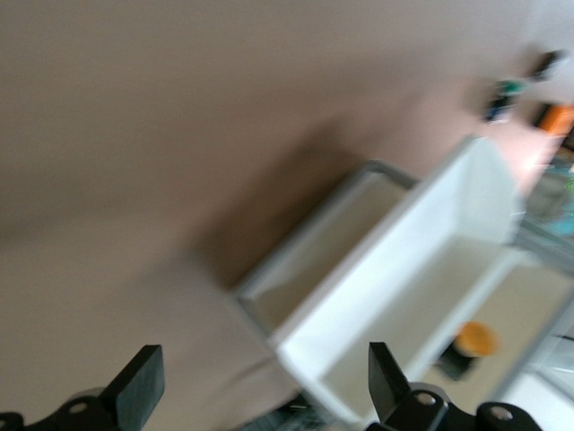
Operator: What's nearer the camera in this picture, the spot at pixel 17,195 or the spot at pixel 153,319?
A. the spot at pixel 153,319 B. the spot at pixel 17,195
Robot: B
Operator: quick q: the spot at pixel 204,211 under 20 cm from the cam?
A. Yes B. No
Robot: B
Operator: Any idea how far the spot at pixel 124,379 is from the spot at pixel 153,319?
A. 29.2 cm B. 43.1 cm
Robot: A
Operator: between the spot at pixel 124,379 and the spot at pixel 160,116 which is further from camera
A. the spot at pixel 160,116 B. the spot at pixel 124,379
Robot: A
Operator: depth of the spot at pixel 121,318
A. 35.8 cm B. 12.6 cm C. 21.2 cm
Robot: A
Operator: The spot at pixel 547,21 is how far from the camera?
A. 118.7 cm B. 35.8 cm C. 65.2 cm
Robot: C
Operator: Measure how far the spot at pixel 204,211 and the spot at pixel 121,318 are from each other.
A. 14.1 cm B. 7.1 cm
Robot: A
